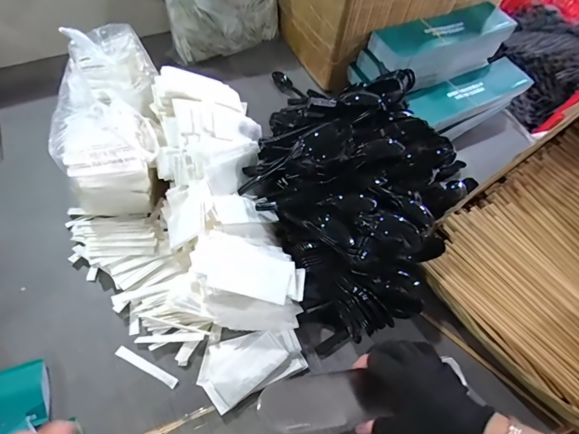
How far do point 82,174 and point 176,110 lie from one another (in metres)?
0.159

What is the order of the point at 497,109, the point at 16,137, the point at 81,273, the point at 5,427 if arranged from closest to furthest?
the point at 5,427 < the point at 81,273 < the point at 16,137 < the point at 497,109

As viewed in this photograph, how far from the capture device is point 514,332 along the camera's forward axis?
1.533 feet

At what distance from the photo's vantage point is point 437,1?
72.7 centimetres

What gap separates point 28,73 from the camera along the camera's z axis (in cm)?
70.6

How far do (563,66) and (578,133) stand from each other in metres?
1.059

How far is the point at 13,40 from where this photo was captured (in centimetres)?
67.5

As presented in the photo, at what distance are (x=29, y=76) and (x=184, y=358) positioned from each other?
62.4 cm

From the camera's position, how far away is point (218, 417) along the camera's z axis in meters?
0.431

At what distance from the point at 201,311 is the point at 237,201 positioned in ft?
0.508

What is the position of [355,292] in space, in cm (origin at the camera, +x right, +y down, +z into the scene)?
(8.6, 10.2, 48.1)

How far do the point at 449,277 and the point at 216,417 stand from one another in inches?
14.06

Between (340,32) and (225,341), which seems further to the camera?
(340,32)

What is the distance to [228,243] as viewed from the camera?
1.519 feet

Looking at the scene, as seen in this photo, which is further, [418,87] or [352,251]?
[418,87]

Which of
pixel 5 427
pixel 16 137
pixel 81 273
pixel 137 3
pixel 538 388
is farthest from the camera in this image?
pixel 137 3

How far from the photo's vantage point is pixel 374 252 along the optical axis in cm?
46.7

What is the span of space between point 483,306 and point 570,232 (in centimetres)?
16.2

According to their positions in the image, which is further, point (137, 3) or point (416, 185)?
point (137, 3)

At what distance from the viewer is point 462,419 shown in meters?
0.353

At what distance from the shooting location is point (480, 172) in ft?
2.648

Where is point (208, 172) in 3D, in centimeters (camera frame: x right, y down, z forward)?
(-11.2, -5.8, 50.6)

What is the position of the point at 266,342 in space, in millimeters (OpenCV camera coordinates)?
(-31, 165, 465)
